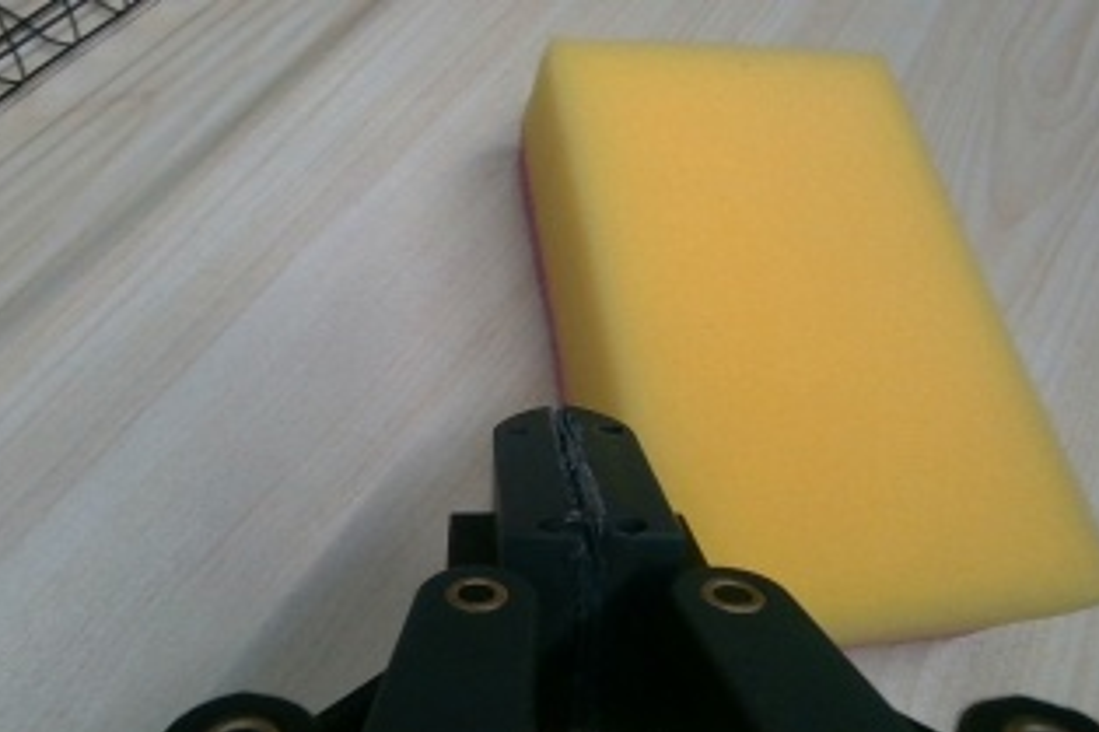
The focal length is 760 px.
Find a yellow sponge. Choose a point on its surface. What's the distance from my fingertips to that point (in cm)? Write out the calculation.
Where the fingertips would meet: pixel (554, 471), depth ~ 11.4 cm
Yellow sponge: pixel (782, 330), depth ~ 12.0 cm
Forward = object depth - fingertip depth = 12.0 - 11.4 = 0.6 cm
Right of the fingertips ~ 3.7 cm
Down from the fingertips ~ -2.2 cm
Total distance = sqrt(forward**2 + right**2 + down**2) = sqrt(0.6**2 + 3.7**2 + (-2.2)**2) = 4.3 cm
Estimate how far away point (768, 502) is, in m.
0.109
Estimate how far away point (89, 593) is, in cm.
11.7
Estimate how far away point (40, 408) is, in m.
0.126
